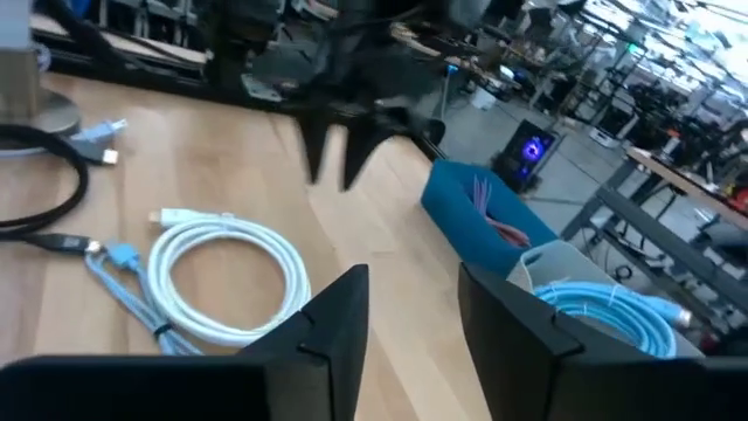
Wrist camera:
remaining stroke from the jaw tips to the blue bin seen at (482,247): 331 mm.
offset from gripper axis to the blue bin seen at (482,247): 121 mm to the right / 152 mm down.
